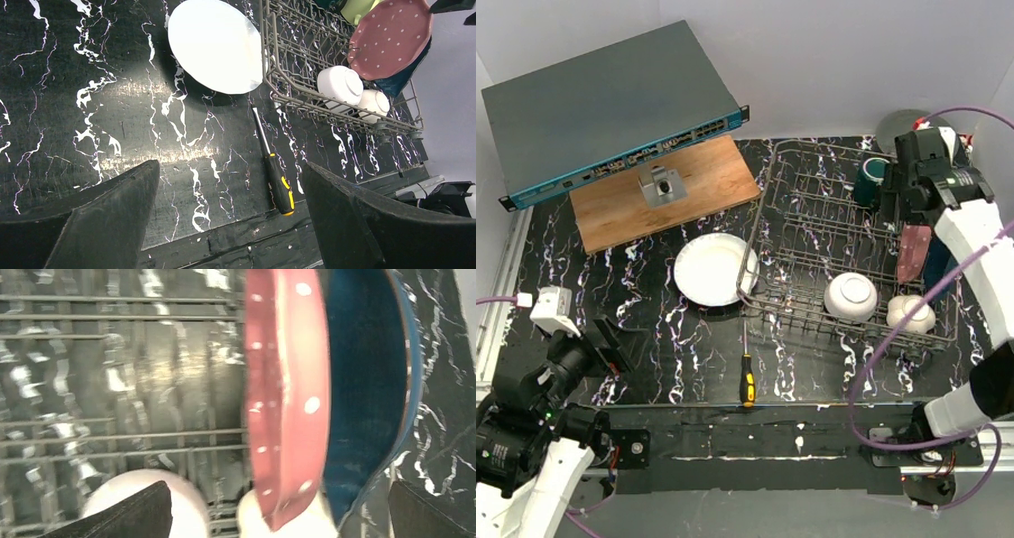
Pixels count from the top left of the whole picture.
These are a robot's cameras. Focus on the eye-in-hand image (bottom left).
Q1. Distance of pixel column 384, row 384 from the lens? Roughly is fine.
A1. roughly 23 cm

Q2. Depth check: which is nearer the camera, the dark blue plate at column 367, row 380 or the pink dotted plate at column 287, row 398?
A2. the pink dotted plate

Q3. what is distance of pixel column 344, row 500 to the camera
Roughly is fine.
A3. roughly 30 cm

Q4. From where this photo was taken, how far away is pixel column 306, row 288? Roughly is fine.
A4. roughly 18 cm

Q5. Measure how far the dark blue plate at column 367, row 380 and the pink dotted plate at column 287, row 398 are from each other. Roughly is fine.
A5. roughly 11 cm

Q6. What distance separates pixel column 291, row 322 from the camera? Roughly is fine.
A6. roughly 17 cm

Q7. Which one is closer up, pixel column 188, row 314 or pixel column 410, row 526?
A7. pixel column 410, row 526

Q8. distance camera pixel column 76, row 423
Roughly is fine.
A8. roughly 35 cm

